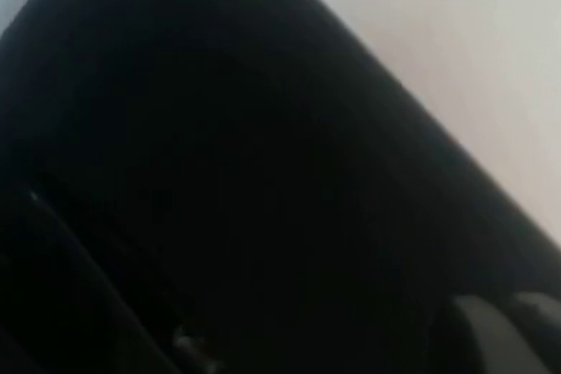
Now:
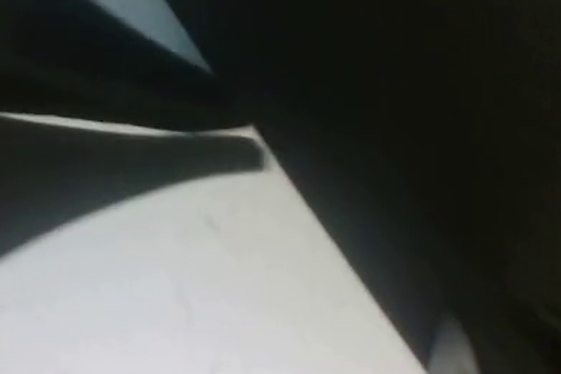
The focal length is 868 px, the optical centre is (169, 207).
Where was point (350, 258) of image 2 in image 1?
out of view
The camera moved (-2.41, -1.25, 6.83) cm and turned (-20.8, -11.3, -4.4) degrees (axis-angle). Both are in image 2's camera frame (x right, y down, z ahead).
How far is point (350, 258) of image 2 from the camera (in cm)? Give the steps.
In image 1: out of view, so can't triangulate
Depth ≈ 18.8 cm
